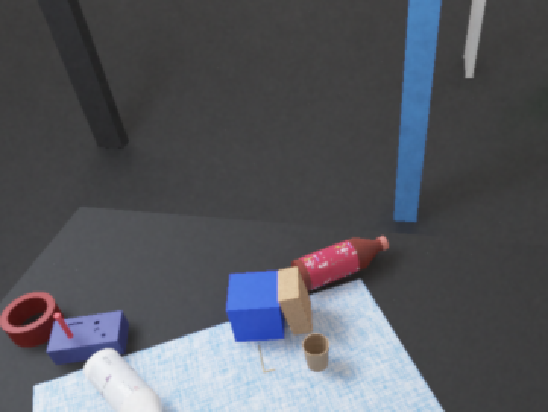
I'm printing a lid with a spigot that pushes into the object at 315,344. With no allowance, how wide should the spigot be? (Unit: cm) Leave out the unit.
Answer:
4
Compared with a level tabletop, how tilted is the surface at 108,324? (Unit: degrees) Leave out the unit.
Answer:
0
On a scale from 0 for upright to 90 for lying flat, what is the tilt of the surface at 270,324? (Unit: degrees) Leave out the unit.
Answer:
0
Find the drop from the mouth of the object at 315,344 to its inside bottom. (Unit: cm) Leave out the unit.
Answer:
5
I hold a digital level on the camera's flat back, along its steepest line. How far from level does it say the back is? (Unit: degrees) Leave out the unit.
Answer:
52
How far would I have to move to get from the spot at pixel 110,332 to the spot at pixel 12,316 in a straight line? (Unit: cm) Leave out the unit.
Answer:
23
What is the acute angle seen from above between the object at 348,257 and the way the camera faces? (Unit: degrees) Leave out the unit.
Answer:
72
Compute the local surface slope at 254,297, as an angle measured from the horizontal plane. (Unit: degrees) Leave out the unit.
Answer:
0
